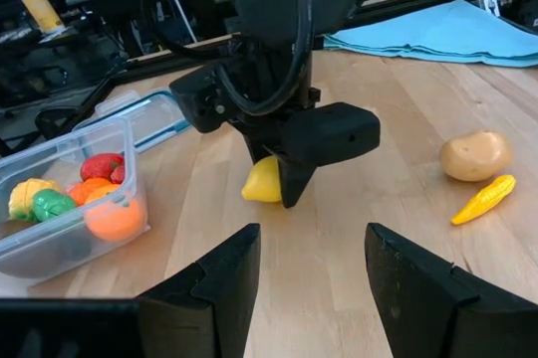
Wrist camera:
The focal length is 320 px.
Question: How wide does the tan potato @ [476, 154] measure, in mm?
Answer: 39 millimetres.

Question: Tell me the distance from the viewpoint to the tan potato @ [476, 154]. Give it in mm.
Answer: 265 millimetres.

